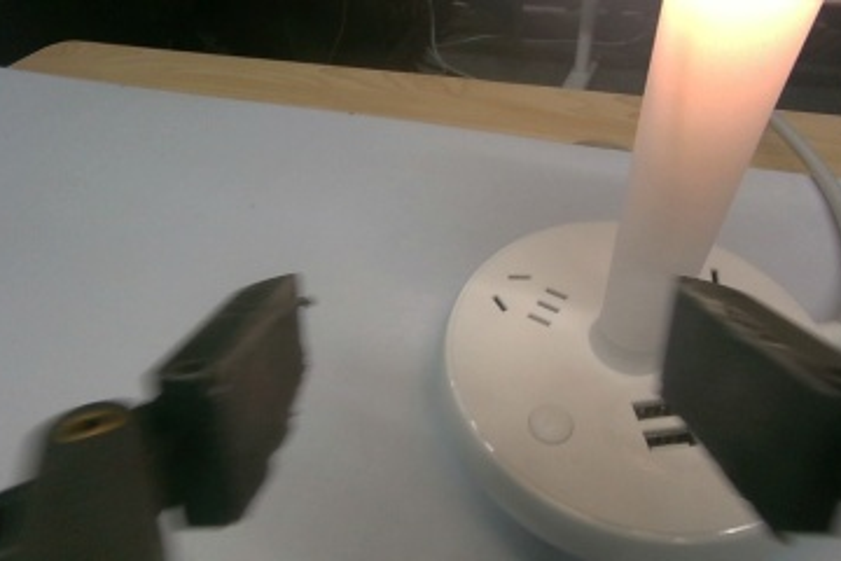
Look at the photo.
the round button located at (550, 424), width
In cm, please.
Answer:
About 1.2 cm.
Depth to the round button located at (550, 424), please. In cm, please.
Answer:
About 14.2 cm from the camera.
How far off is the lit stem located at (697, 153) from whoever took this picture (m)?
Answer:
The camera is 0.097 m from the lit stem located at (697, 153).
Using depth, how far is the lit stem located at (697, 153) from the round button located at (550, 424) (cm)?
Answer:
Somewhere around 8.1 cm.
